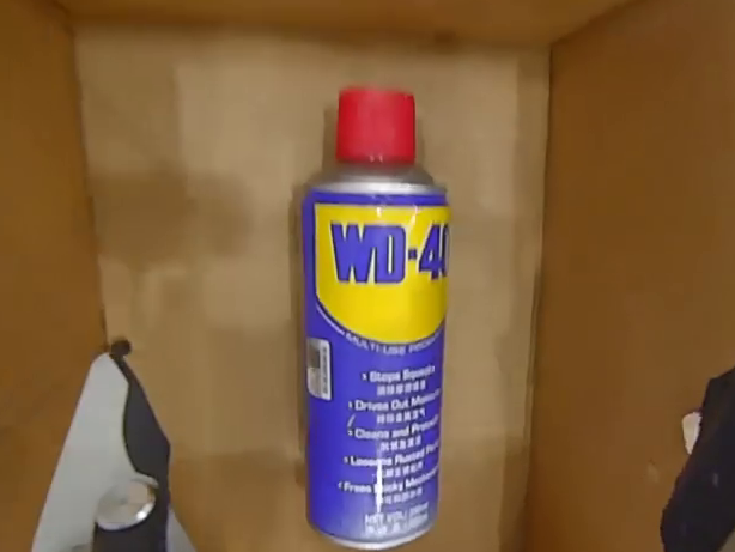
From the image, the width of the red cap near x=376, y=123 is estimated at 3 centimeters.
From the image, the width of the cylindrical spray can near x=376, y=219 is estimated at 6 centimeters.
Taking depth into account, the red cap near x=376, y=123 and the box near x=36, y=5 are 13 centimeters apart.
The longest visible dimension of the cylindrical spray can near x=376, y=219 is 19 centimeters.
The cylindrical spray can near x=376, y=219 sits 21 centimeters from the camera.
